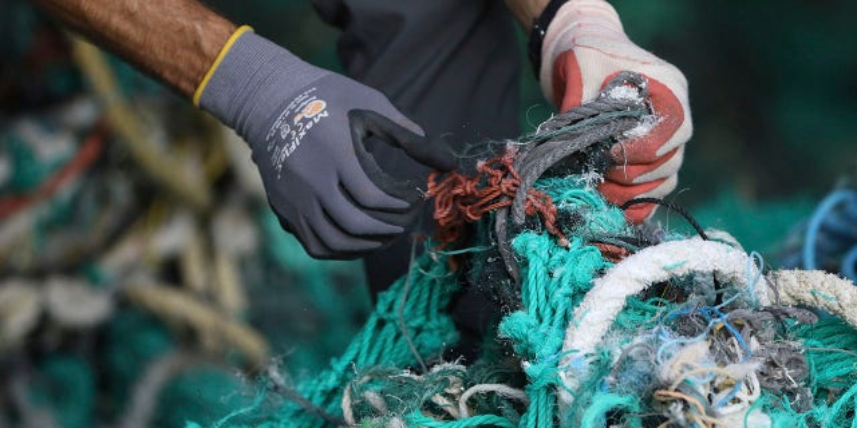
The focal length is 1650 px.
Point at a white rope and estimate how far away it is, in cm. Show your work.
Pixel: (635, 284)
Edge pixels: (563, 348), (723, 244)
Size in pixels = √((723 - 563)² + (348 - 244)²) = 191 px
Actual size ≈ 12.2 cm
Distance from the camera = focal length · actual size / size in pixels = 1650 · 12.2 / 191 = 105.4 cm
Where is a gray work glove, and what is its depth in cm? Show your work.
Pixel: (319, 147)
Edge pixels: (228, 51), (399, 233)
Size in pixels = √((399 - 228)² + (233 - 51)²) = 250 px
Actual size ≈ 18.3 cm
Distance from the camera = focal length · actual size / size in pixels = 1650 · 18.3 / 250 = 120.8 cm
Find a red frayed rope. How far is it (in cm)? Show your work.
Pixel: (485, 198)
Edge pixels: (427, 197), (549, 197)
Size in pixels = 549 - 427 = 122 px
Actual size ≈ 8.4 cm
Distance from the camera = focal length · actual size / size in pixels = 1650 · 8.4 / 122 = 113.6 cm
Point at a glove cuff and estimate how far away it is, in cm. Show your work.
Pixel: (252, 82)
Edge pixels: (204, 109), (296, 56)
Size in pixels = √((296 - 204)² + (109 - 56)²) = 106 px
Actual size ≈ 8.3 cm
Distance from the camera = focal length · actual size / size in pixels = 1650 · 8.3 / 106 = 129.2 cm
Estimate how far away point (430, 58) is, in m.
1.493
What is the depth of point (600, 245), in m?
1.105
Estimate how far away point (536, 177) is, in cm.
111.3
